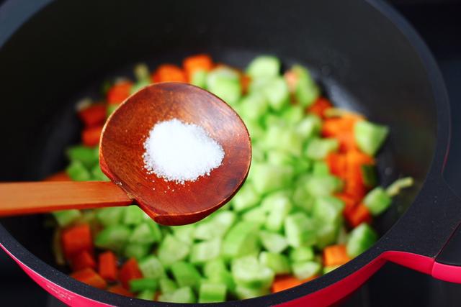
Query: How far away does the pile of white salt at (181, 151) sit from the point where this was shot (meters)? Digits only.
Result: 0.350
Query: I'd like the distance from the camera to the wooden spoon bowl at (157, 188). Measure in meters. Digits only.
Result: 0.344
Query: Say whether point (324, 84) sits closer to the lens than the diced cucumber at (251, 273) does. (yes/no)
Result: no
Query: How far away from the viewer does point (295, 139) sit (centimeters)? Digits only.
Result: 42.9
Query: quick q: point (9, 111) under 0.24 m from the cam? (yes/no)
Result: no
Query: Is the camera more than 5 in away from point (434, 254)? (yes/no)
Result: yes
